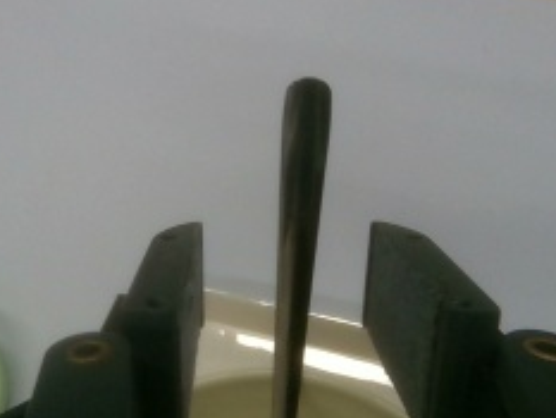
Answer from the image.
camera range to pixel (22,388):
19.4 centimetres.
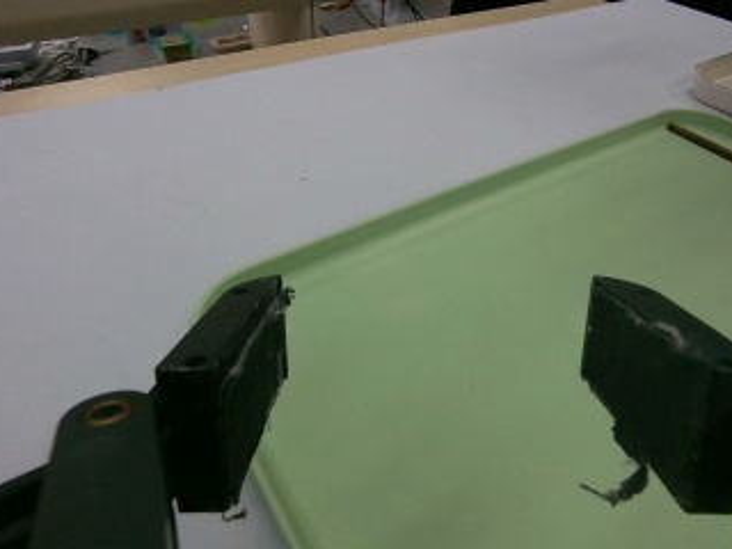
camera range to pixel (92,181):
29.2 centimetres.
